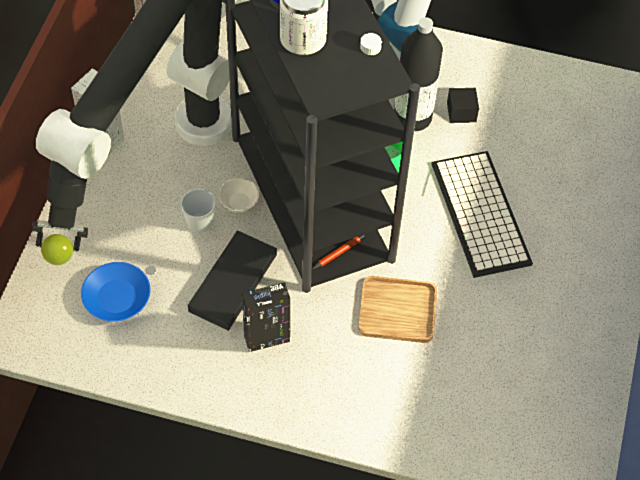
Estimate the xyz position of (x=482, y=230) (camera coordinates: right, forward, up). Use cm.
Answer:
(34.5, 278.3, 2.0)

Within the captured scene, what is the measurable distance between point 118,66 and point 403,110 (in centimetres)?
70.5

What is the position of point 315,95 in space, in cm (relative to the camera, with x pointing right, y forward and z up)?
(-0.8, 226.3, 24.9)

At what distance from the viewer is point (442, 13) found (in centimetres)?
408.4

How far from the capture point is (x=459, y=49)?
3.08 meters

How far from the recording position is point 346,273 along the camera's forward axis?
2.73m

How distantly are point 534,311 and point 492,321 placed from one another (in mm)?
92

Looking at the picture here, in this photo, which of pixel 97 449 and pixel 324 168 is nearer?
pixel 324 168

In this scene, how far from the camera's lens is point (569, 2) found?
4.12 metres

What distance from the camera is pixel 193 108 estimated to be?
283.9 cm

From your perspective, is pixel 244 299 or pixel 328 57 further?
pixel 244 299

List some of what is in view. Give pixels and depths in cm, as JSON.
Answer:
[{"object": "tray", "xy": [398, 309], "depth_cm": 269.0}, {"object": "box", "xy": [266, 316], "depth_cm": 252.9}]

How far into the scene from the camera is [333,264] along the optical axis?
273.5cm

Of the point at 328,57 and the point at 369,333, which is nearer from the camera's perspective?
the point at 328,57

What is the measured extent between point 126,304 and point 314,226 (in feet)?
1.38

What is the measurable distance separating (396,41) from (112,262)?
30.79 inches

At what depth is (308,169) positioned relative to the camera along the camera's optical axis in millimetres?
2343

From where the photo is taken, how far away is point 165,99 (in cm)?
297.4
